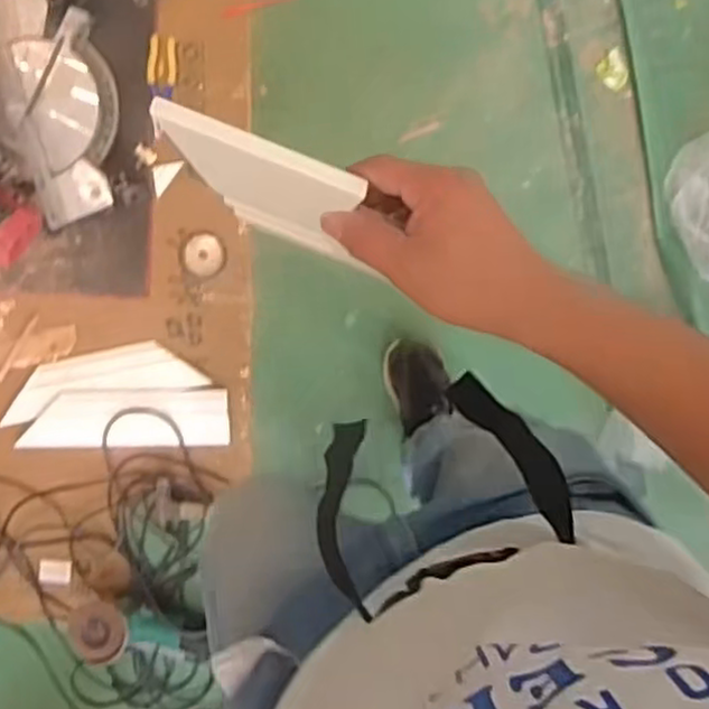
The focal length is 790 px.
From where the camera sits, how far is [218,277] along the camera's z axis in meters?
1.471

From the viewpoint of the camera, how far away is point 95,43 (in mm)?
1342

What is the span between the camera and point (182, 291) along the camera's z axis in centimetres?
147.6

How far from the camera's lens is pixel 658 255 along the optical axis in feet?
4.849

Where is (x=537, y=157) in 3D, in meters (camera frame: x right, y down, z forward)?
(0.324, -0.365, 1.458)

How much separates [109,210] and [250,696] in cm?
98.4

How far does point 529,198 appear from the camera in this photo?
147.0cm

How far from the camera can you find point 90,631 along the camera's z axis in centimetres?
147.2

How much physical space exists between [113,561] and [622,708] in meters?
1.360

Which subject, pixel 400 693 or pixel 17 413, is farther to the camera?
pixel 17 413

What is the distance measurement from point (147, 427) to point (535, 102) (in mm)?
932

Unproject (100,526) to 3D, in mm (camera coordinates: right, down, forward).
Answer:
(-486, 313, 1535)

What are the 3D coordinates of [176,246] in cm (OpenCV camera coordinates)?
(-33.9, -20.6, 145.9)

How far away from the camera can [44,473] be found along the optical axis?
1.518m

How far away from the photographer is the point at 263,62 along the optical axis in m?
1.417

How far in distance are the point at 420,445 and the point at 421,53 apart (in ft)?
2.278

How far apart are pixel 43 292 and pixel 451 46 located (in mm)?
897

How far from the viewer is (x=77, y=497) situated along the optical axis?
1528 millimetres

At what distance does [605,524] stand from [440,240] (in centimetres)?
31.8

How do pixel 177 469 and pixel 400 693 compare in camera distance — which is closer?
pixel 400 693
